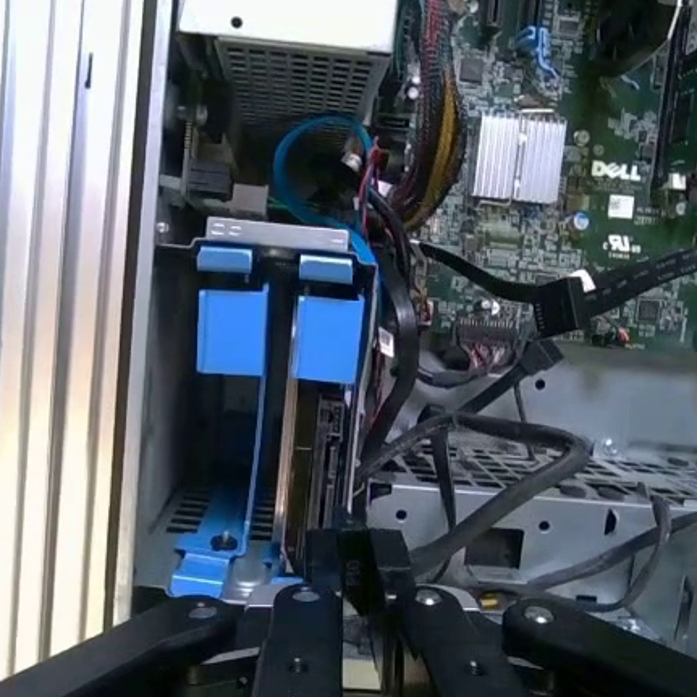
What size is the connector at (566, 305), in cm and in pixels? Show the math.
Actual size ~ 1.3 cm
Opposite edges: (534, 312), (585, 302)
Size in the image = sqrt((585 - 534)**2 + (312 - 302)**2) = 52 px
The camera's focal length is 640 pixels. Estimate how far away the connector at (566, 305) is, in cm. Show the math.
Depth = focal length * actual size / size in the image = 640 * 1.3 / 52 = 16.0 cm
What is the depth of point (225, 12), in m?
0.18
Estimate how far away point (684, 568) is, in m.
0.23
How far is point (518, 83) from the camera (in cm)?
32.4
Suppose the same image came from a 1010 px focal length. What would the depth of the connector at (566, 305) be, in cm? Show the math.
Depth = focal length * actual size / size in the image = 1010 * 1.3 / 52 = 25.2 cm
